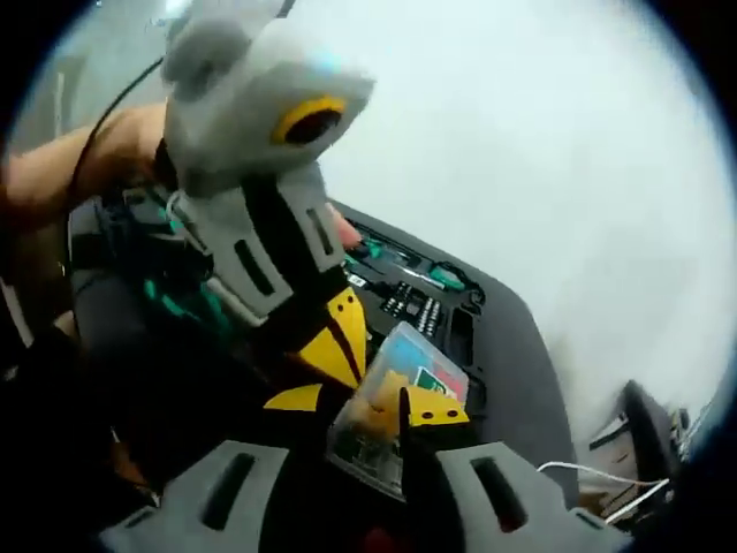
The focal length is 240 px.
Operator: Need depth of pixel <494, 271> from the camera. A rough figure will do. Spell it out.
Robot: Fifty-nine centimetres.
Operator: How far off is pixel <534, 135> from whoever took this picture? A rough figure will do. Spell it out.
Robot: Forty-three centimetres.
Operator: how far away is pixel <296, 358> from the camera in this shot
A rough figure will do. Spell it out.
Robot: Ten centimetres.
Operator: Could you check if pixel <362, 408> is closer to the camera than 5 centimetres? Yes or no?
Robot: No.
Operator: From the camera's point of view, which is nearer: pixel <523, 270> or pixel <247, 227>?
Robot: Pixel <247, 227>.
Operator: What is the distance between the camera and pixel <352, 429>? A rough figure will do. Spell it out.
Robot: Ten centimetres.
Operator: how far is pixel <523, 270> from pixel <352, 429> in real life
A rough figure will do. Spell it out.
Robot: Sixty-three centimetres.
Operator: So how far is pixel <494, 271> from pixel <296, 358>? A rough figure will do. Spell it out.
Robot: Sixty-two centimetres.
